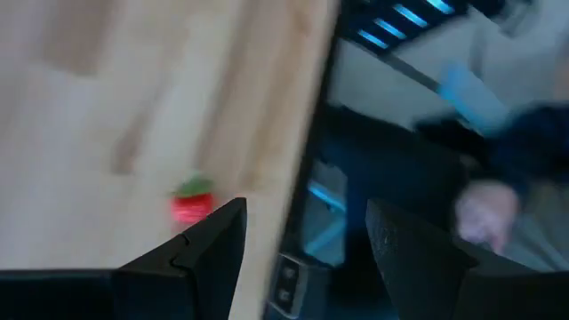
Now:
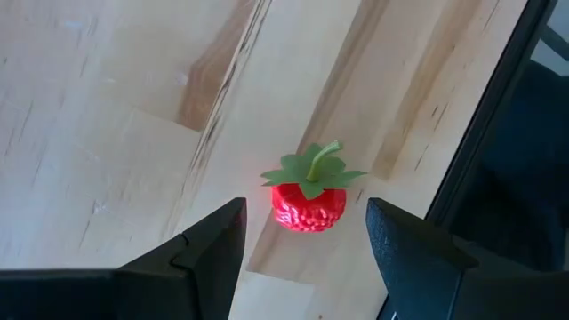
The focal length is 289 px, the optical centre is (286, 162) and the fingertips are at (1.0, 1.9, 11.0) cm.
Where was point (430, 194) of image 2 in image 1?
[282, 197]
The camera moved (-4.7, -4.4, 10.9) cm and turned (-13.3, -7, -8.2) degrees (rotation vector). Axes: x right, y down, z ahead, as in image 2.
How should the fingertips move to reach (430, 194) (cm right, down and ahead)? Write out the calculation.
Match in image 1: (282, 197)
Lens distortion: small
Corrected for the turn = (282, 197) rotated by (13.3, 7, 8.2) degrees = (317, 131)
Disparity in x = 317 - 430 = -113 px
Pixels from centre = 317 - 286 = 31 px
Depth = (focal length * move right - pixels from centre * move ahead) / disparity = (289 * (-4.7) - 31 * 10.9) / (-113) = (-1358.3 - 337.9) / (-113) = -1696.2 / (-113) = 15.0 cm
Right of the camera = (x - centre x) * depth / focal length = (430 - 286) * 15.0 / 289 = 7.5 cm
Down from the camera = (y - centre y) * depth / focal length = (194 - 162) * 15.0 / 289 = 1.7 cm
From the fingertips = (right, down, depth) - fingertips = (7.5, 1.7, 15.0) - (1.0, 1.9, 11.0) = (6.5, -0.2, 4.0) cm
Between the fingers? no
